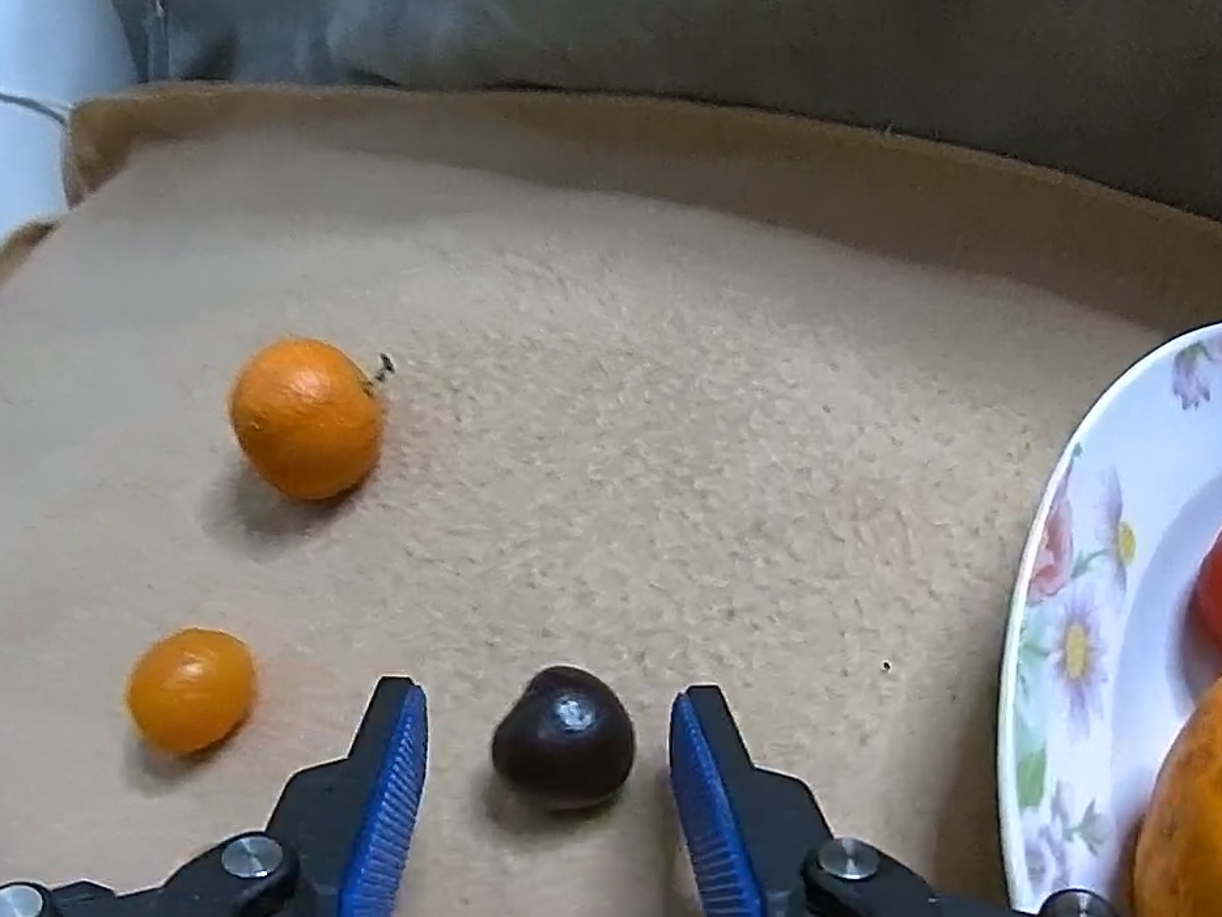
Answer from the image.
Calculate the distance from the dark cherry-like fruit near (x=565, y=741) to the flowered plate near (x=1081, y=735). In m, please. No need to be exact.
About 0.08 m
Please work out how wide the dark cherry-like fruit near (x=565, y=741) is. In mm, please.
About 22 mm
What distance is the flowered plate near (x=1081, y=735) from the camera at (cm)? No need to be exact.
About 10 cm
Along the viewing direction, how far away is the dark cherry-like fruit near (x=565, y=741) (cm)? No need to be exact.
About 12 cm
